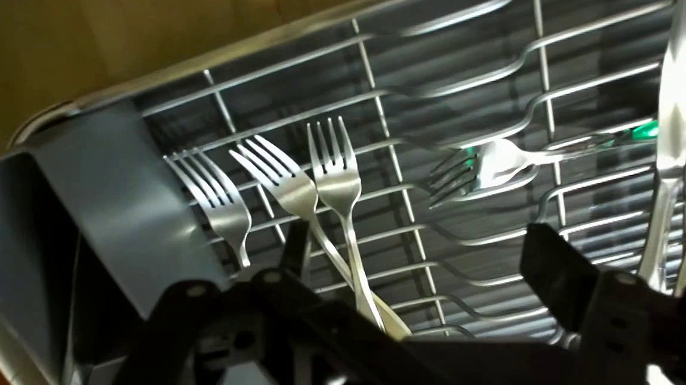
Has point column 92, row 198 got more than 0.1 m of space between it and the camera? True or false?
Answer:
true
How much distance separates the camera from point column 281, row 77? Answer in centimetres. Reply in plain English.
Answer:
The range from the camera to point column 281, row 77 is 24.9 cm.
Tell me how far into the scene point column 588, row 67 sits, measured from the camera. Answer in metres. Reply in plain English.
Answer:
The distance between the lens and point column 588, row 67 is 0.248 m.
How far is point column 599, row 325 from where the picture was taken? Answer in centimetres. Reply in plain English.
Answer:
Relative to the camera, point column 599, row 325 sits at a depth of 9.3 cm.
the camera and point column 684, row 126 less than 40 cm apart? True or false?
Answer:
true
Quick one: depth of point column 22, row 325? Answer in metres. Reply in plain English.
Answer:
Seen from the camera, point column 22, row 325 lies at a depth of 0.181 m.
